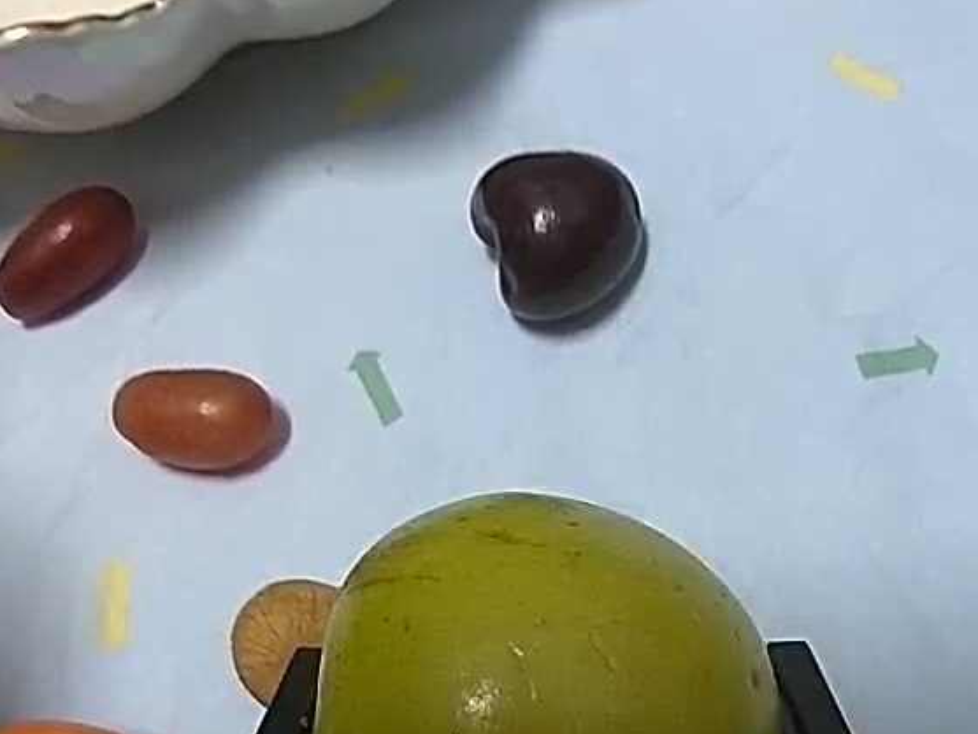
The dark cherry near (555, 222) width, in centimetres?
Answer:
2.6
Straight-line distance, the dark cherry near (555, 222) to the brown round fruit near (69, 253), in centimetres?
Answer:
10.0
